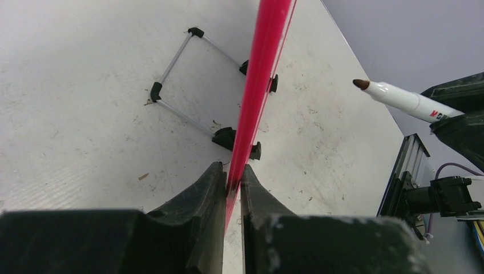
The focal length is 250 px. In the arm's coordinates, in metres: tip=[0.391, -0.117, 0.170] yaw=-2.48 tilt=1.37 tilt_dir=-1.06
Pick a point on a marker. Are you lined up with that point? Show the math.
Marker: at (414, 104)
Spot straight below the gripper: (150, 204)
Offset right in the image ≈ 0.033 m
Offset up in the image ≈ 0.012 m
Image right, in the arm's axes = (cos(yaw), sin(yaw)) = (cos(-2.48), sin(-2.48)) = (-0.789, -0.614)
Image up, in the arm's axes = (-sin(yaw), cos(yaw)) = (0.614, -0.789)
Move = offset right × image right + offset up × image up = 0.033 × (-0.789, -0.614) + 0.012 × (0.614, -0.789) = (-0.019, -0.030) m
New position = tip + move = (0.391, -0.117) + (-0.019, -0.030) = (0.372, -0.147) m
Distance to move = √((-0.019)² + (-0.030)²) = 0.036 m
Lined up (within 0.02 m)? 0.036 ≥ 0.02, so no
